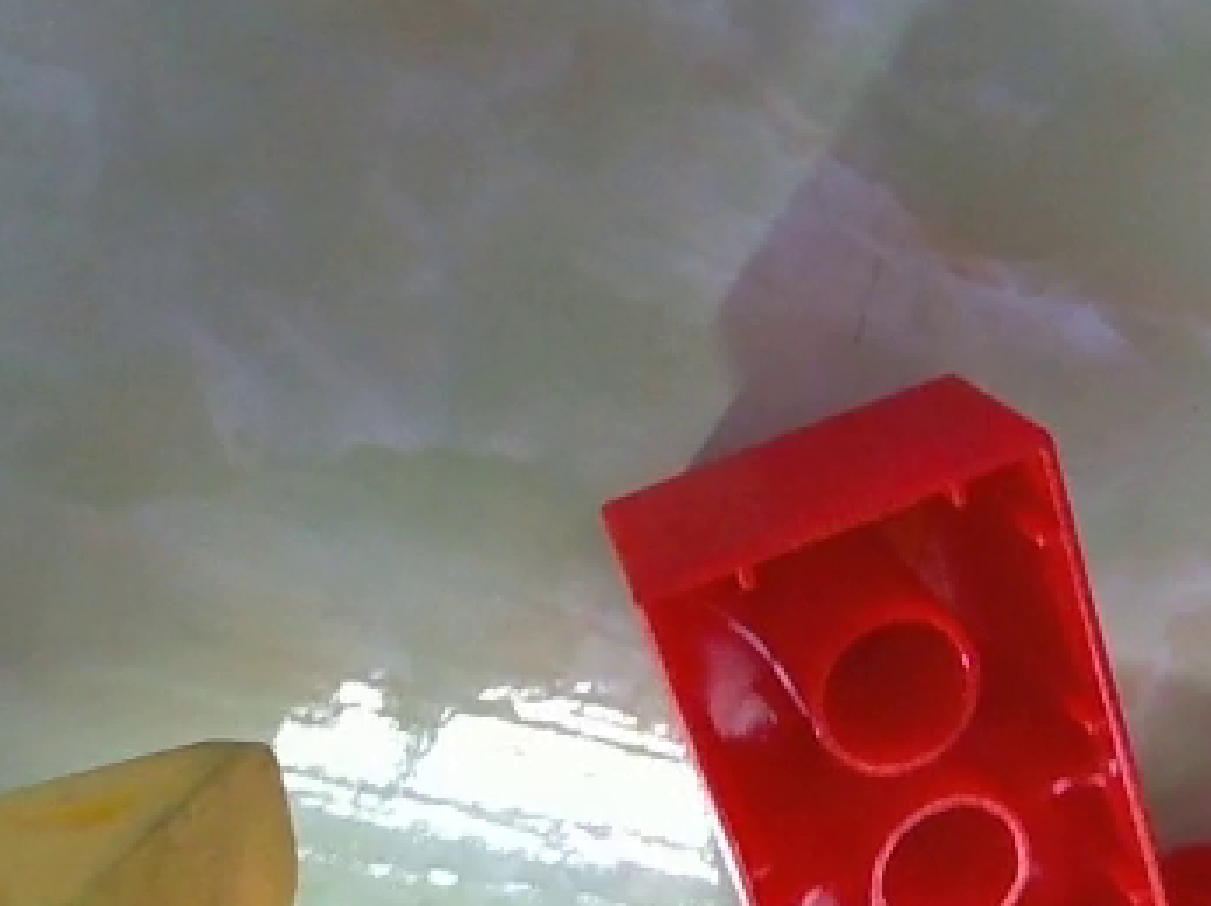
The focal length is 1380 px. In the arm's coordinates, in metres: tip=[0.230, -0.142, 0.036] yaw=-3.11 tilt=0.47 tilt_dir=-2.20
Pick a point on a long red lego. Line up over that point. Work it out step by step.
Long red lego: pixel (862, 596)
Going straight down, the gripper lands at: (779, 704)
Offset right in the picture ≈ 0.006 m
Offset up in the picture ≈ 0.008 m
Picture right, in the arm's axes = (cos(yaw), sin(yaw)) = (cos(-3.11), sin(-3.11)) = (-1.000, -0.032)
Picture up, in the arm's axes = (-sin(yaw), cos(yaw)) = (0.032, -1.000)
Move = offset right * picture right + offset up * picture up = 0.006 * (-1.000, -0.032) + 0.008 * (0.032, -1.000) = (-0.006, -0.008) m
New position = tip + move = (0.230, -0.142) + (-0.006, -0.008) = (0.224, -0.150) m
Length of the move = sqrt((-0.006)^2 + (-0.008)^2) = 0.010 m
Lined up already (within 0.02 m)? 0.010 < 0.02, so yes
